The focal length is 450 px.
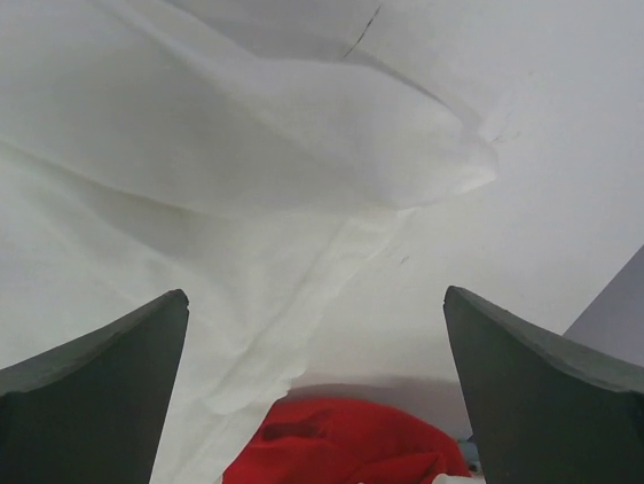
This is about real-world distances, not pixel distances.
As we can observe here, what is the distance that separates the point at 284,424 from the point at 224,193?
0.14 metres

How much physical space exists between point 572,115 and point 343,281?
149 mm

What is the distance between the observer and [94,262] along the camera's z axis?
0.17 meters

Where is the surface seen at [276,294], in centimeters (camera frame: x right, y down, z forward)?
(-2.2, 2.5, 21.7)

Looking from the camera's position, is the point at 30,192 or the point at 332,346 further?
the point at 332,346

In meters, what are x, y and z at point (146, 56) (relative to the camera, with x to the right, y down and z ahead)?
(-0.058, -0.061, 0.147)

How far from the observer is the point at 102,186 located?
161mm

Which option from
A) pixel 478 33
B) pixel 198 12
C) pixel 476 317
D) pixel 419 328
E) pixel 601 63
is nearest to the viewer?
pixel 476 317

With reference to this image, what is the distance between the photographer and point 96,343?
97 mm

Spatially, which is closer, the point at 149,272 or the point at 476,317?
the point at 476,317

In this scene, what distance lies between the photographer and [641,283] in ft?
1.23

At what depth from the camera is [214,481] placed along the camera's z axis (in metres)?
0.26

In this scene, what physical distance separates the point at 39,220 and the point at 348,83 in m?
0.13

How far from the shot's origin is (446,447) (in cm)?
29.4

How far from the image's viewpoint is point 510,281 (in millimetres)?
289

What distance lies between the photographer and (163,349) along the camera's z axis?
0.12 m

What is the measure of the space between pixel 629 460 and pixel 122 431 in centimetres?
9.6

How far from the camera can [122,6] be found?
0.14 meters

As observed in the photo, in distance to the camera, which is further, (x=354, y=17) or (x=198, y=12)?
(x=354, y=17)

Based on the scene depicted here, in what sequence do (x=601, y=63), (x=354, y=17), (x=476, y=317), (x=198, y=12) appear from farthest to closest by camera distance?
(x=601, y=63) > (x=354, y=17) > (x=198, y=12) > (x=476, y=317)

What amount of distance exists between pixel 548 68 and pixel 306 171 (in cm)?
12.9

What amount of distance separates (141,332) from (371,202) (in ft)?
0.42

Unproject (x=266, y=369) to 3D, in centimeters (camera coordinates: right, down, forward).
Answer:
(-2.9, 6.7, 23.3)
